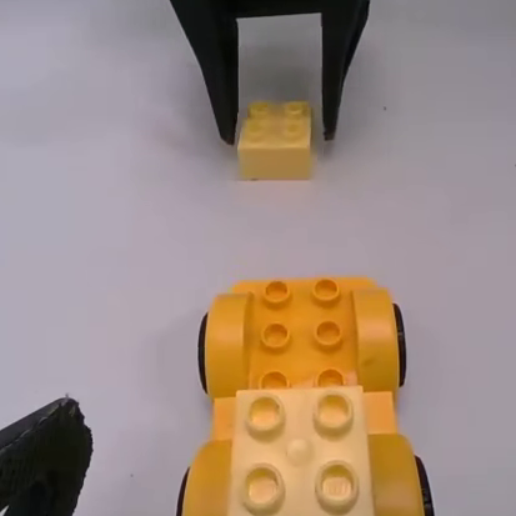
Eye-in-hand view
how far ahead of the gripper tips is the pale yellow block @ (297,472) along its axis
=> 6 millimeters
